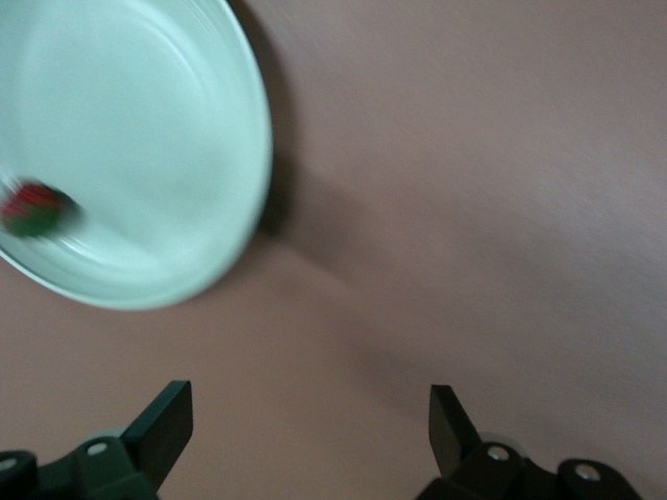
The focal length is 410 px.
Q1. Considering only up and down in the image, which one takes the gripper away from the pale mint-green plate at (136, 109)?
A1. down

Q2. Compared with the small red strawberry at (31, 210), which side is the pale mint-green plate at (136, 109) on in the image, left or right?
A2. right

Q3. Looking at the picture, is the small red strawberry at (31, 210) down or up from the pale mint-green plate at (136, 109)? Just say which.
A3. down

Q4. Does pushing the gripper 4cm ahead make its fingertips overshoot the pale mint-green plate at (136, 109)? Write 1 for yes and 0 for no.
A4. 0

Q5. Does 10cm of forward motion undershoot the small red strawberry at (31, 210), in terms of where the gripper's fingertips end up? Write 1 for yes and 0 for no.
A5. 0

